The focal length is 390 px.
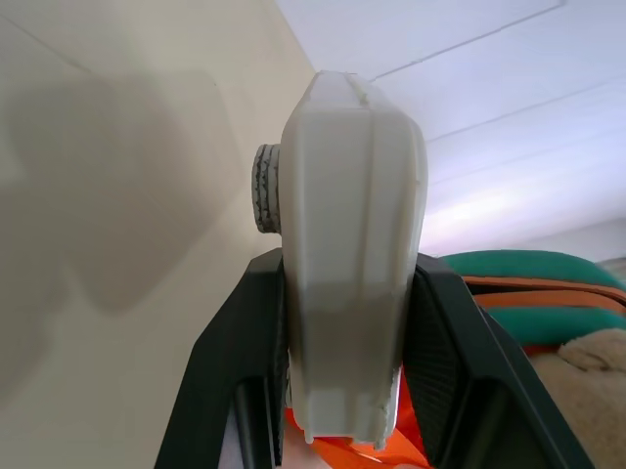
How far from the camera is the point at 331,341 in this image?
0.257 feet

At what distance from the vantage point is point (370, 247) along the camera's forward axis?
0.229 ft

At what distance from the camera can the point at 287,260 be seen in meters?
0.07

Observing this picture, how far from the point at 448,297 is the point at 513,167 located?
90.8 centimetres

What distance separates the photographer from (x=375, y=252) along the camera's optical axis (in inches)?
2.76

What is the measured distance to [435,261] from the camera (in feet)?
0.27

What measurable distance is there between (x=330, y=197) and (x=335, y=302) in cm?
2.0

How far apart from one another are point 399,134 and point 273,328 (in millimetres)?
40

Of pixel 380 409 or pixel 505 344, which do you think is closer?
pixel 505 344

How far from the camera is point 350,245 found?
0.07 meters

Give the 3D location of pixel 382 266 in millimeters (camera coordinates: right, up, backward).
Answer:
(13, -6, -71)

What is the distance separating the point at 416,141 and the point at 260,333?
44 millimetres

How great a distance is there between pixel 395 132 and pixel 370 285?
0.093 ft

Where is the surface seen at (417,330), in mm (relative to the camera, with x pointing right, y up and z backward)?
(20, -18, -74)

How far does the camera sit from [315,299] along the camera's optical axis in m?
0.07

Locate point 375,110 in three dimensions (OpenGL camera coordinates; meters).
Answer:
(0.011, 0.023, -0.071)

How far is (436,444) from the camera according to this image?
6.7cm

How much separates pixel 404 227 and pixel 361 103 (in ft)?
0.09

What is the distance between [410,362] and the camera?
0.08m
